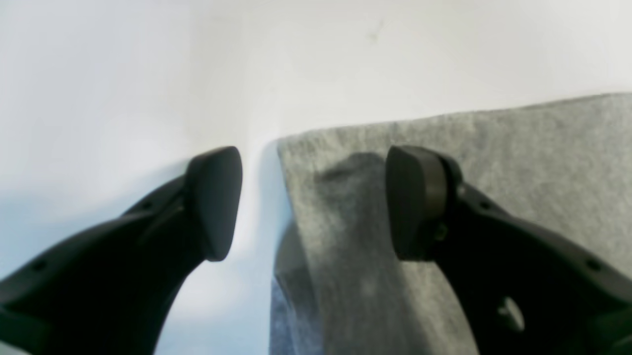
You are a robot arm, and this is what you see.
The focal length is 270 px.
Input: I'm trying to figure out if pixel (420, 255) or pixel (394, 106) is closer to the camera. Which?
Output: pixel (420, 255)
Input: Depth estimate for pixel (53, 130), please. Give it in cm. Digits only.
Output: 13.6
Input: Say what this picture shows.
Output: It shows a close view of a black two-fingered gripper at the corner of a piece of grey cloth on a pale surface.
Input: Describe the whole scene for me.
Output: Two black gripper fingers reach in from the bottom of the view, one on each side of a corner of grey fabric. The fabric spreads toward the right over a pale, plain surface, and a bluish-grey piece of fabric shows near the bottom. The upper left of the view is empty.
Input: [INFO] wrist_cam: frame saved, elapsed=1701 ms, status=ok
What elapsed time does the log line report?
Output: The log line reports an elapsed time of 1701 ms.
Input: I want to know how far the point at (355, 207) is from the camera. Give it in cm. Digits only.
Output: 11.9
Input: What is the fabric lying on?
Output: The fabric is lying on a smooth white surface.
